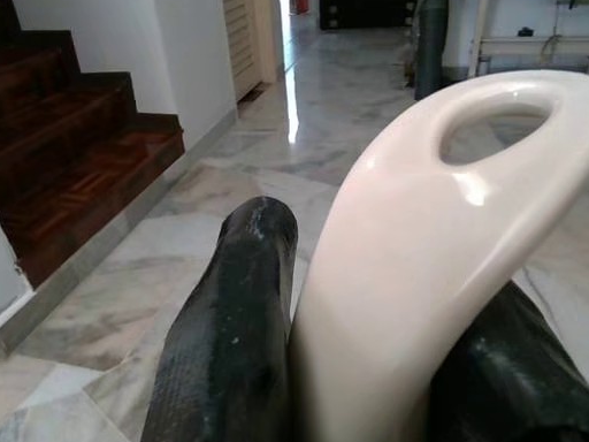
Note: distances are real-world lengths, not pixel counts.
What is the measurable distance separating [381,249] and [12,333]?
50.45 inches

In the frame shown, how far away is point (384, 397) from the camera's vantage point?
0.186 ft

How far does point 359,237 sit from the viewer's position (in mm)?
62

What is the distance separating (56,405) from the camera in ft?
3.204

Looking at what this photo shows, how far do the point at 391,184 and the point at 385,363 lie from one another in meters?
0.023

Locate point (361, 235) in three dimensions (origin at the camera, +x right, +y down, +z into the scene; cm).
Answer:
(0.9, 0.2, 6.2)

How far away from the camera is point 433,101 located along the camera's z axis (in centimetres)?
7.0

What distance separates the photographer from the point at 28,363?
108.2 centimetres

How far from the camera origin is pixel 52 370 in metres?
1.057

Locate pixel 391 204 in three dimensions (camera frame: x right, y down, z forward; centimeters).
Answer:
(1.3, -0.2, 6.1)

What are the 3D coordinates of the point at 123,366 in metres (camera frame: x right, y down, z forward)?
(-0.393, 0.334, 1.054)

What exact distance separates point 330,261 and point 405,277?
11 mm

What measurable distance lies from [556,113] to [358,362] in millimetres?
41

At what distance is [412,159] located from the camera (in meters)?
0.063

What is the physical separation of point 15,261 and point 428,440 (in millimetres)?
1262

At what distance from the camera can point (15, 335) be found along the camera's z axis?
111.3 cm

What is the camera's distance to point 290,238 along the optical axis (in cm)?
8.4

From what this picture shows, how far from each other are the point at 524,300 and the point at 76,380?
1.150 m
